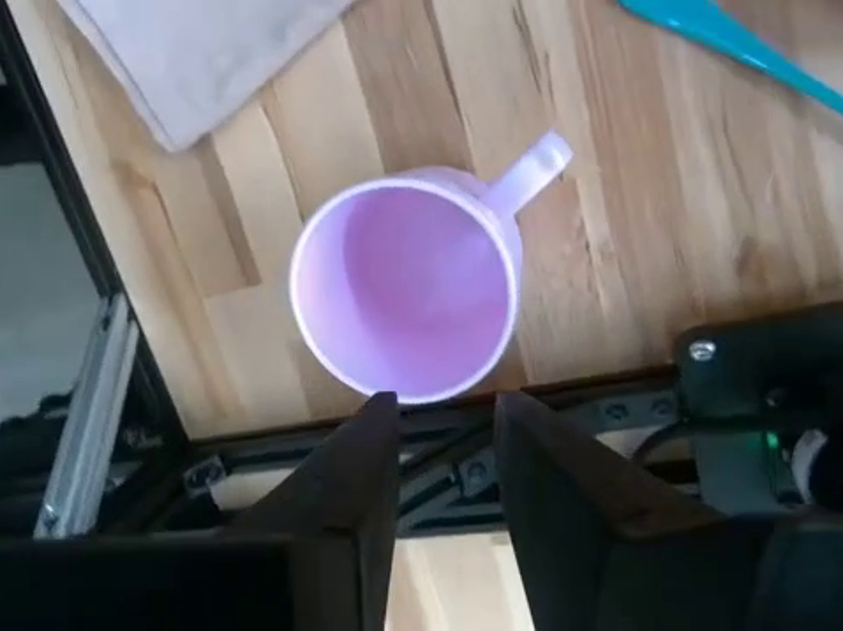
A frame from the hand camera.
Q: Reading the photo as a north-up map, which of the handle at x=690, y=25 or the pink cup at x=408, y=259 would you reach first when walking in from its southern edge?
A: the pink cup
Q: Going to the pink cup at x=408, y=259 after the handle at x=690, y=25, would the gripper head right or left?
A: left
Q: An arrow drawn on the photo from the handle at x=690, y=25 to the pink cup at x=408, y=259 points which way horizontally, left or right?
A: left
Q: To crop the handle at x=690, y=25 out of the photo while keeping the pink cup at x=408, y=259, which edge should you trim from: bottom or top?
A: top
